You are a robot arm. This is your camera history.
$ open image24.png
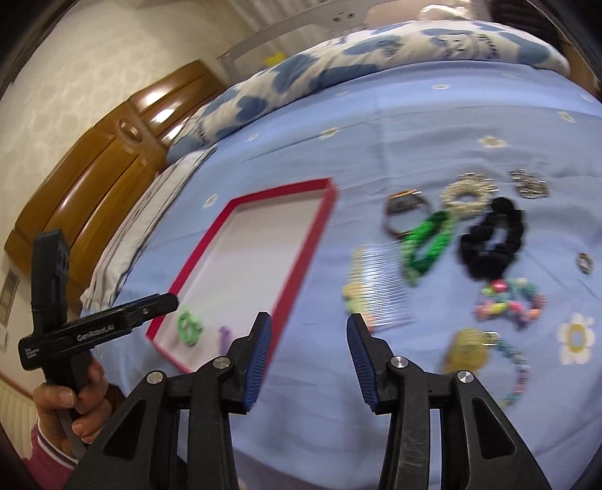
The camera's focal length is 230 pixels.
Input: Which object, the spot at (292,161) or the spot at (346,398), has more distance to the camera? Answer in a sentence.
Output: That would be the spot at (292,161).
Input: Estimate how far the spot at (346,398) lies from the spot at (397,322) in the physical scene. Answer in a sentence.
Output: It comes to 74 millimetres.
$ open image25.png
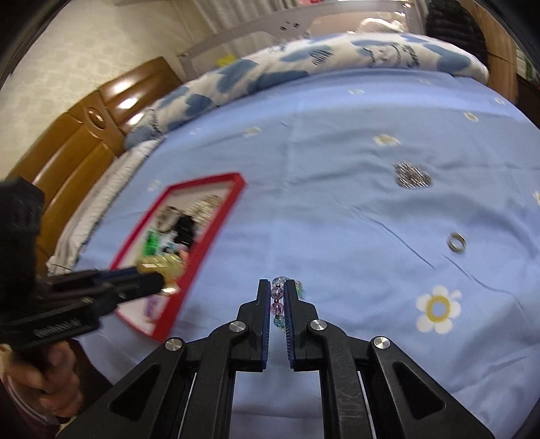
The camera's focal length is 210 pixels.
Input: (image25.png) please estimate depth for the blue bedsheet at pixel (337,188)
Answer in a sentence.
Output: I'd estimate 276 millimetres.
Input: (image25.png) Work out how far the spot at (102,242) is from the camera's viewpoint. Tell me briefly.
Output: Maybe 455 millimetres.
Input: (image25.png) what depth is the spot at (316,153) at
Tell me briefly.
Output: Around 343 millimetres.
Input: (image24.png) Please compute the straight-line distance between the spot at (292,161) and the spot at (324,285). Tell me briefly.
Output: Estimated: 308 millimetres.
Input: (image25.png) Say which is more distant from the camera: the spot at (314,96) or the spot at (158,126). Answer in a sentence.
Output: The spot at (158,126), it's more distant.
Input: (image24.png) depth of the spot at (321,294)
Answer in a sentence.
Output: It's about 227 millimetres away.
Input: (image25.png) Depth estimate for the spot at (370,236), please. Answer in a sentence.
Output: The depth is 211 millimetres.
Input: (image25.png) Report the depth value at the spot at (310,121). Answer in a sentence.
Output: It's 431 millimetres away.
